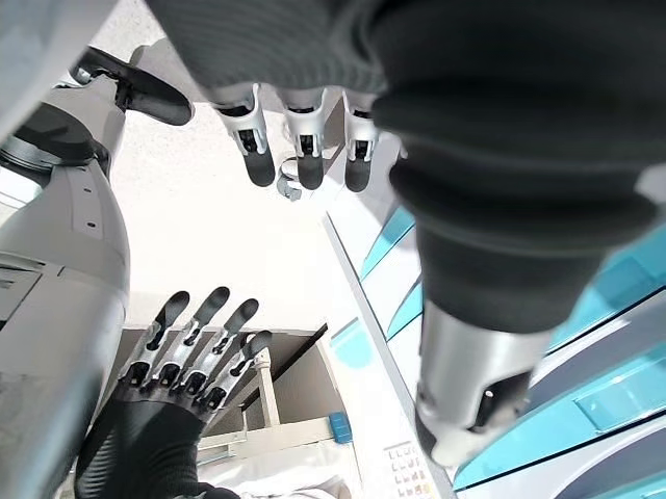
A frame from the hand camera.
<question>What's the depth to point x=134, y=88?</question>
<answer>approximately 549 millimeters</answer>
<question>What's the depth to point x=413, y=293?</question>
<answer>approximately 450 millimeters</answer>
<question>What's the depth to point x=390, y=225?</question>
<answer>approximately 509 millimeters</answer>
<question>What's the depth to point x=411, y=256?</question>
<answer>approximately 463 millimeters</answer>
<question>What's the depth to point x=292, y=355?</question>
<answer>approximately 1582 millimeters</answer>
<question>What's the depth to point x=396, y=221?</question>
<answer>approximately 496 millimeters</answer>
